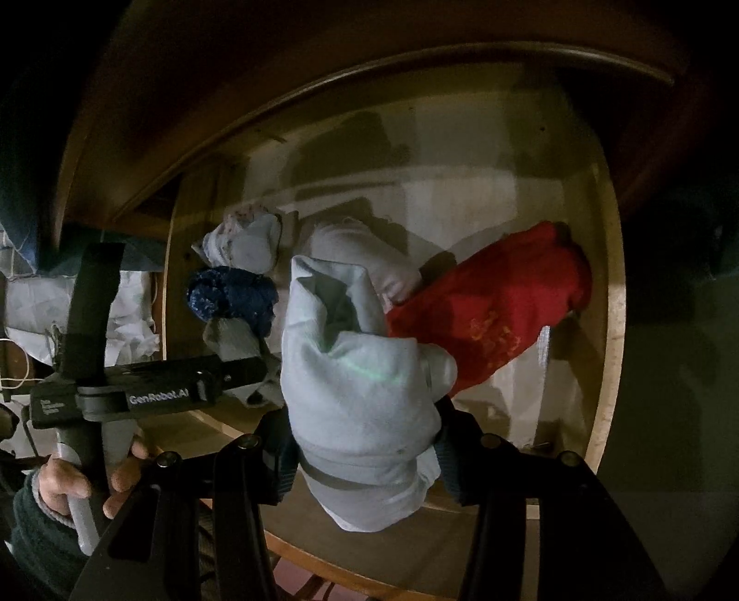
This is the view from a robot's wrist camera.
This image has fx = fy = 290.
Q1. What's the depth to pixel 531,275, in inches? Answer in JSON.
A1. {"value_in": 5.2}

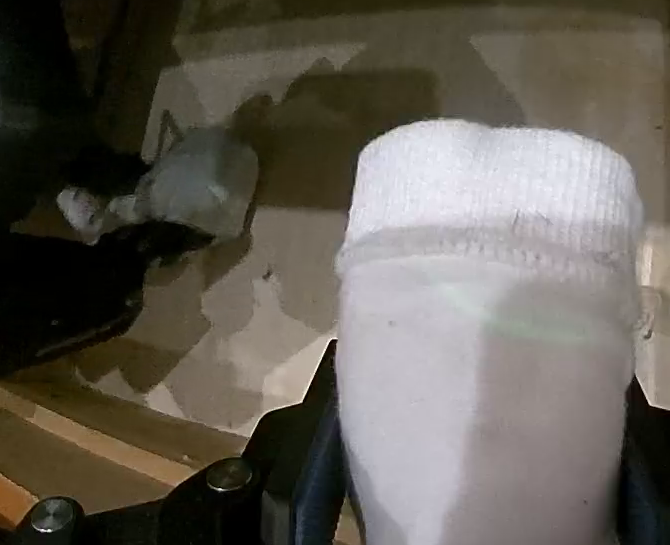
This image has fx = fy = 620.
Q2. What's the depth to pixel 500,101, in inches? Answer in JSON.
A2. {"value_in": 9.6}

